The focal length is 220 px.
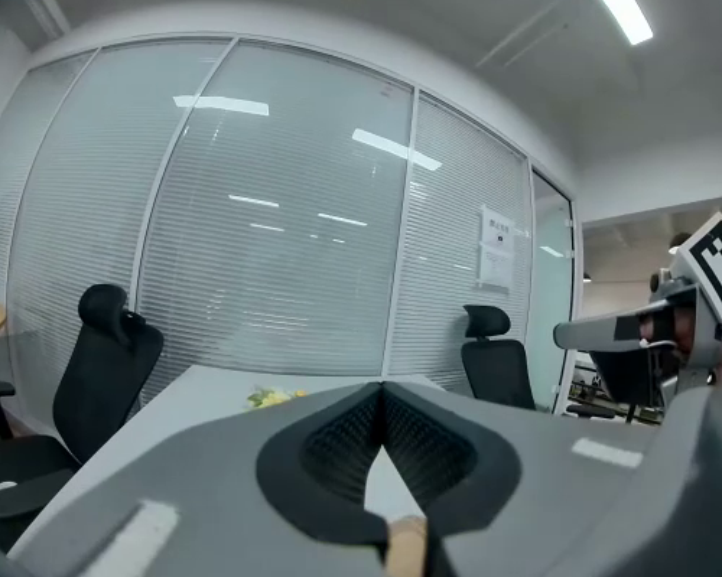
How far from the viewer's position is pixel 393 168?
969 millimetres

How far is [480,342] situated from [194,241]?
1305 mm

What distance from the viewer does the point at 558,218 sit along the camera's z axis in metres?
1.566

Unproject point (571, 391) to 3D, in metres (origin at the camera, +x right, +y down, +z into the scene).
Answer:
(2.233, 1.172, 1.622)

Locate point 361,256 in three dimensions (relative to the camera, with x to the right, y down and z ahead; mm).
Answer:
(2, -140, 931)

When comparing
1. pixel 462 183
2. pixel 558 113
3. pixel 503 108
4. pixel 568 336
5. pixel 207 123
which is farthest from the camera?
pixel 558 113

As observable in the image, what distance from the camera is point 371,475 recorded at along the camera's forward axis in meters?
0.368

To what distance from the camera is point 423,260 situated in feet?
3.359

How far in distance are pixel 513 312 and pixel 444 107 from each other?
1440mm

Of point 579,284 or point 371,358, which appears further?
point 579,284

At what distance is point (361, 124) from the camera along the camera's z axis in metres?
0.916

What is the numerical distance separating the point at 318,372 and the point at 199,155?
103.9cm

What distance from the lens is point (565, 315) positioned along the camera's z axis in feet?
5.207

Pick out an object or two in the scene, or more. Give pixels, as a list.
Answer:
- ceiling strip lamp [623,10]

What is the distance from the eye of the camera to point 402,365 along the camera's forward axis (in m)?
0.995

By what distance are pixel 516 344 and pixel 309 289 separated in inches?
44.17

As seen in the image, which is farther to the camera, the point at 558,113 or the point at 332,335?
the point at 558,113

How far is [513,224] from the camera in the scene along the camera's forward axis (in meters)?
1.245
